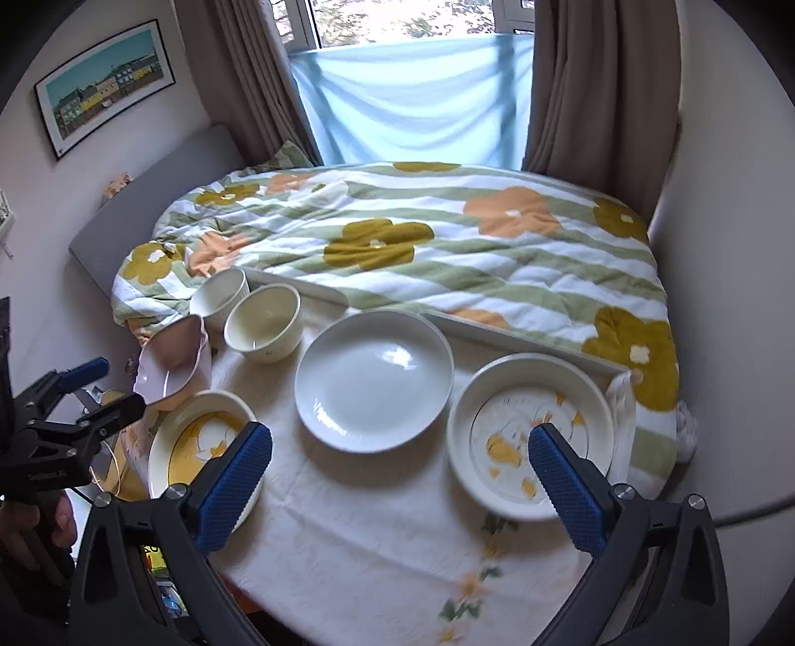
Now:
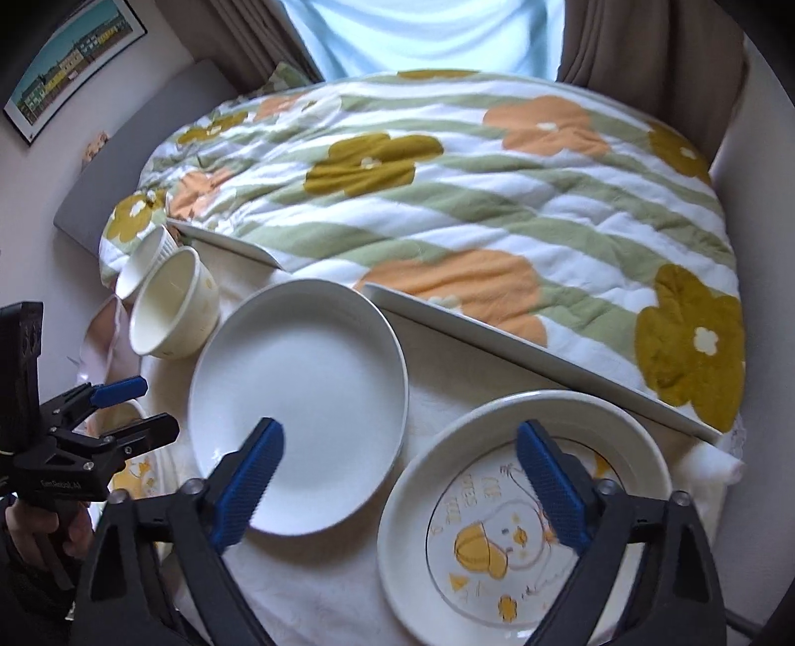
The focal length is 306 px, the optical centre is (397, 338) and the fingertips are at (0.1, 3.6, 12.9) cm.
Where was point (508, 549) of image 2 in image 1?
[518, 446]
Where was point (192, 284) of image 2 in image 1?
[297, 309]
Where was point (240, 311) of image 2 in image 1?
[333, 329]
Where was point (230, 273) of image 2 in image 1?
[309, 308]
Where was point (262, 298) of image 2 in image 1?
[349, 322]
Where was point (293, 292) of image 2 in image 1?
[371, 319]
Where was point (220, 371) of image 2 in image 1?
[316, 366]
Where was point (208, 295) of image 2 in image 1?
[300, 320]
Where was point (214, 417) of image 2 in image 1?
[313, 394]
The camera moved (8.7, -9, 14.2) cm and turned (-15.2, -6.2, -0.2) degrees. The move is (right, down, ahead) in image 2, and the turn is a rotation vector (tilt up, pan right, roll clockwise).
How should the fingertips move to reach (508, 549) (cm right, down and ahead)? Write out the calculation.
In image 1: (518, 446)
Lens distortion: too large to triangulate
Estimated depth ≈ 14.2 cm
Right of the camera ≈ 6.6 cm
Down from the camera ≈ 12.6 cm
Offset = (right, down, depth) - fingertips = (6.6, 12.6, 14.2) - (0.1, 3.6, 12.9) = (6.5, 9.0, 1.3) cm
If I closed now, would that point be between the fingertips? no
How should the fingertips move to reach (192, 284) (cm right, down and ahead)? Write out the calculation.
In image 1: (297, 309)
Lens distortion: too large to triangulate
Estimated depth ≈ 20.8 cm
Right of the camera ≈ -16.9 cm
Down from the camera ≈ -4.4 cm
Offset = (right, down, depth) - fingertips = (-16.9, -4.4, 20.8) - (0.1, 3.6, 12.9) = (-17.0, -8.0, 7.9) cm
If I closed now, would that point be between the fingertips? no
